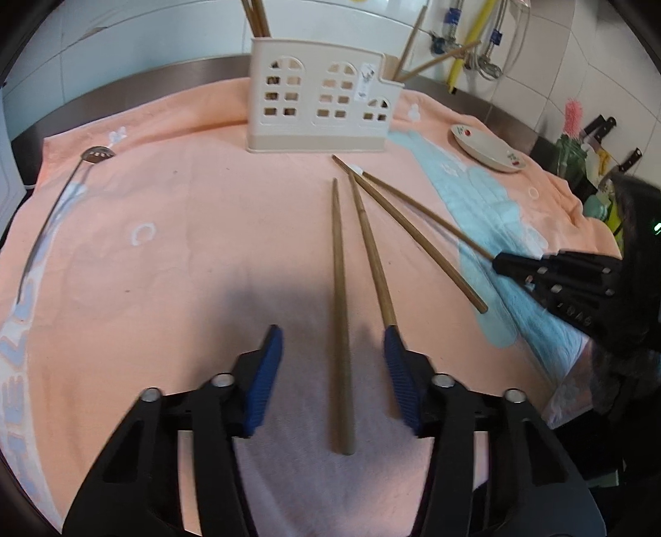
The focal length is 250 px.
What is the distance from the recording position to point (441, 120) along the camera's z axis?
1.533 ft

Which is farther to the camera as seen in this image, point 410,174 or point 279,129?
point 410,174

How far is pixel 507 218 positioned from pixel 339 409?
0.326 m

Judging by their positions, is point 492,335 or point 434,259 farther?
point 434,259

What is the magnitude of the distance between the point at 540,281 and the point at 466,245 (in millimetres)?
97

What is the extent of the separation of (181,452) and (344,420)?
3.55 inches

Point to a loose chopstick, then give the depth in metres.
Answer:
[340,314], 0.159 metres

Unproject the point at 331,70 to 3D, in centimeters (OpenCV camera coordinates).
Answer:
(-0.2, -21.5, 21.7)

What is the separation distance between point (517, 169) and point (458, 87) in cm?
26.2

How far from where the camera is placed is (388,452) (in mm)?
109

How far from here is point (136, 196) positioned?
0.640ft

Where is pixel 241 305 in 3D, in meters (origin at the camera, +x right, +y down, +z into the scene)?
(-0.057, 0.024, 0.151)

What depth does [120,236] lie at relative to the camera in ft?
0.534

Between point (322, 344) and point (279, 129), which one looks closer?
point (322, 344)

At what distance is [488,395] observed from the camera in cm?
6.8

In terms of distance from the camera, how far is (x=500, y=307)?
0.188 m

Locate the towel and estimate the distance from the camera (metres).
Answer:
[186,248], 0.170 metres

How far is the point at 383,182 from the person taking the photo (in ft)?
0.877

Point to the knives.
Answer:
(601,130)

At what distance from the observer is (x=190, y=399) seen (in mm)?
67
